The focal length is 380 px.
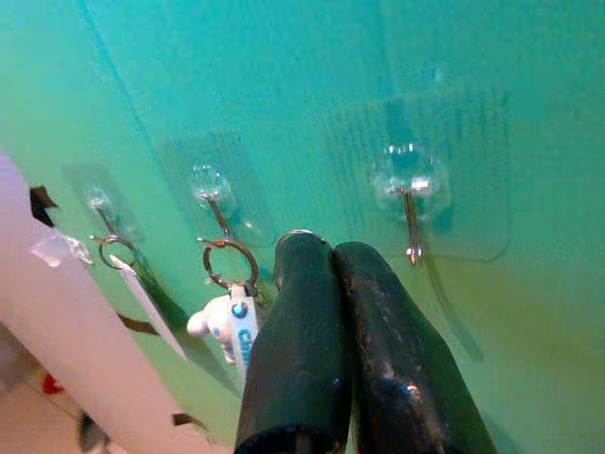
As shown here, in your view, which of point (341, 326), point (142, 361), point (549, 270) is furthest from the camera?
point (142, 361)

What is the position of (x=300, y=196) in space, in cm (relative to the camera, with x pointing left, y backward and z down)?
(0.1, -14.2, -1.0)

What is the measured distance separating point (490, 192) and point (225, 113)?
9.2 cm

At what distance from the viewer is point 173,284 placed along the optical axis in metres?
0.236

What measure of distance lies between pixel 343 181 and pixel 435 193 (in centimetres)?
3.0

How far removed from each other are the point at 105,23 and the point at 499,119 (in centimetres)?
14.4

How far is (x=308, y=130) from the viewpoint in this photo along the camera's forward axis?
124 mm

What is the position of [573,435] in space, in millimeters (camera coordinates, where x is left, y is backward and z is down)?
(-99, -140, 78)

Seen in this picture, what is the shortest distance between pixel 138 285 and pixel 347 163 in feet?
0.547

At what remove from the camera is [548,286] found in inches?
4.39

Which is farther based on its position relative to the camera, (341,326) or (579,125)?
(579,125)

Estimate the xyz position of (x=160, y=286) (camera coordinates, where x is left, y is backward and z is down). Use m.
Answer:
(0.092, -0.247, 0.041)

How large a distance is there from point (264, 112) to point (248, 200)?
0.041 metres

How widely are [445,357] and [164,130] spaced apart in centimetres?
14.2

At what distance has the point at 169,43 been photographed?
13.4cm

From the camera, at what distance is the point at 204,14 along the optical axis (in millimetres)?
120

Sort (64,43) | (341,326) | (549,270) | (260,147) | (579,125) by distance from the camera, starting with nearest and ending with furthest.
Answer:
(341,326) < (579,125) < (549,270) < (260,147) < (64,43)

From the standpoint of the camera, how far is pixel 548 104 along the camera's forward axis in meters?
0.088

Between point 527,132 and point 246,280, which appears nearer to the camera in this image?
point 527,132

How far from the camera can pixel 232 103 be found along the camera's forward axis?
134 mm

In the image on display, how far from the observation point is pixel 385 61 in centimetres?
10.0

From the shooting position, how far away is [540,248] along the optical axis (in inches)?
4.20

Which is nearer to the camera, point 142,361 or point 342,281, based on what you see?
point 342,281
